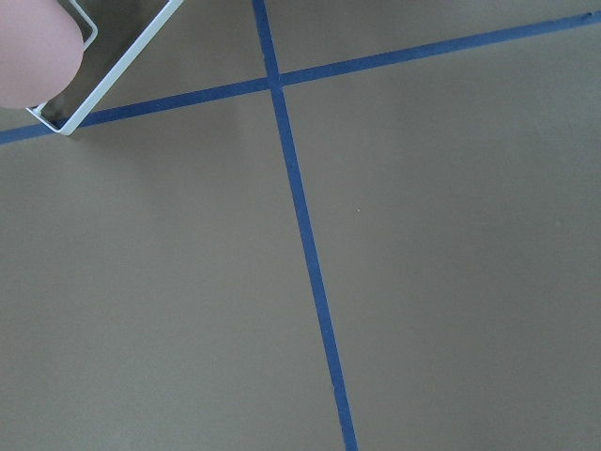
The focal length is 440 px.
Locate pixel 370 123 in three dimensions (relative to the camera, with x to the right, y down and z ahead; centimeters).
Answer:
(5.6, -8.5, 35.3)

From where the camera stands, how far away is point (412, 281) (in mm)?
357

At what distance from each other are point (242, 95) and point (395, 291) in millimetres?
201

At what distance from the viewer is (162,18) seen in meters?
0.341

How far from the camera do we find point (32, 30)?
250mm

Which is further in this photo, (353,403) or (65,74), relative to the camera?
(353,403)

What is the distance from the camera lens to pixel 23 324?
1.139 ft

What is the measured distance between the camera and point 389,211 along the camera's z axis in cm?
35.5

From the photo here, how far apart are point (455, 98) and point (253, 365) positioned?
0.273 m

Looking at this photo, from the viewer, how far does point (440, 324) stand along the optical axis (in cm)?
35.8

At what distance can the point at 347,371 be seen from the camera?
1.169 ft

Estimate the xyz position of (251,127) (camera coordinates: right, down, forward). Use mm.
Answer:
(-40, -81, 350)

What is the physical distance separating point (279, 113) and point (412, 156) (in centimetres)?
11.3

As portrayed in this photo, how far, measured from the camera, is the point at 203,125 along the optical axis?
349mm

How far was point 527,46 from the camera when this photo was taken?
0.356m

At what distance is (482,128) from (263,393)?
0.280 m

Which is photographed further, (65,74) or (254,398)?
(254,398)

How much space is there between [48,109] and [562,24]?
42.0 cm

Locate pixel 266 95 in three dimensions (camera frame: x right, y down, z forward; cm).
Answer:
(-2.8, -10.6, 35.0)

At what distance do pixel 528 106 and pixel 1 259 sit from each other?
442mm
